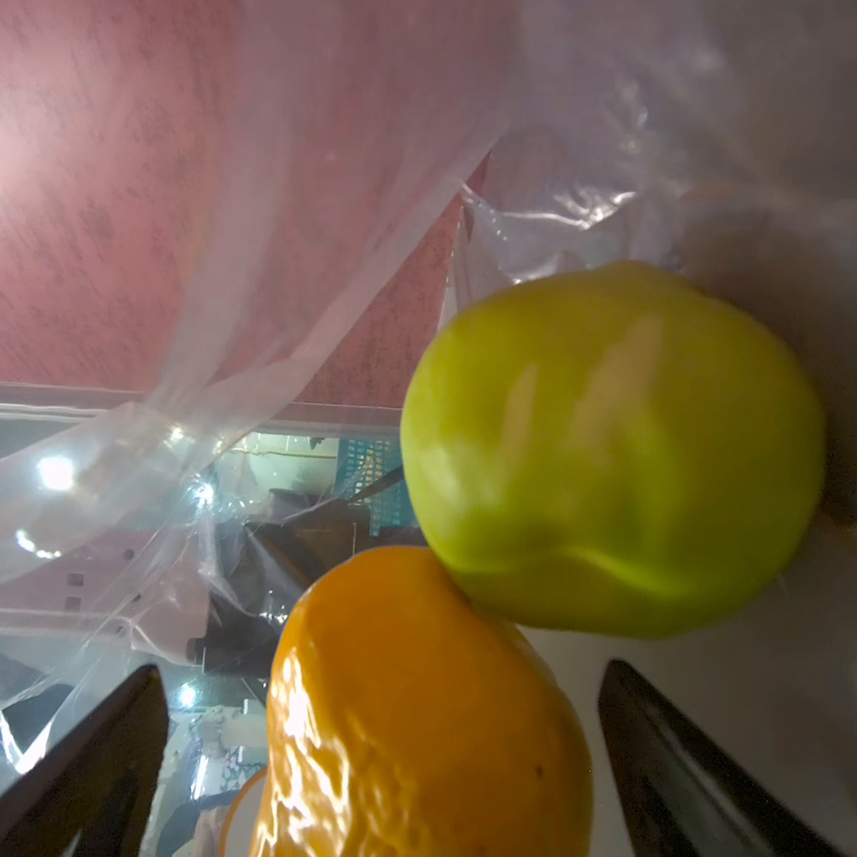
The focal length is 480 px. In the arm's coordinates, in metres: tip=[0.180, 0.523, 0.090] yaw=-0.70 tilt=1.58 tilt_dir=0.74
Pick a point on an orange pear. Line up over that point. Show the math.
Orange pear: at (413, 704)
Spot straight below the gripper: (740, 726)
Gap right in the image ≈ 0.012 m, after correcting for the viewing angle (in raw pixels, the point is left of the landing spot)
Gap up in the image ≈ -0.012 m, after correcting for the viewing angle (in raw pixels, the point is above the landing spot)
Image right, in the arm's axes = (cos(yaw), sin(yaw)) = (cos(-0.70), sin(-0.70)) = (0.765, -0.644)
Image up, in the arm's axes = (-sin(yaw), cos(yaw)) = (0.644, 0.765)
Move = gap right × image right + gap up × image up = 0.012 × (0.765, -0.644) + (-0.012) × (0.644, 0.765) = (0.001, -0.017) m
Goal = tip + move = (0.180, 0.523) + (0.001, -0.017) = (0.181, 0.506) m
Distance to move = √(0.001² + (-0.017)²) = 0.017 m
Lined up before the move (within 0.02 m)? 0.017 < 0.02, so yes
